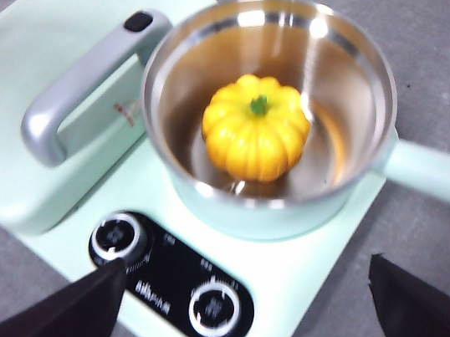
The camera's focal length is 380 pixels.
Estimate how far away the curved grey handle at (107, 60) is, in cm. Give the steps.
Real size ≈ 13.1 cm
Opposite edges: (31, 151), (150, 10)
Size in pixels = √((150 - 31)² + (151 - 10)²) = 185 px
Depth = focal length × real size / size in pixels = 380 × 13.1 / 185 = 26.9 cm
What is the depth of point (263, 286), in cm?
26.9
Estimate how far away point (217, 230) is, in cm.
28.4
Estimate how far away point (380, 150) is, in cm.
21.0
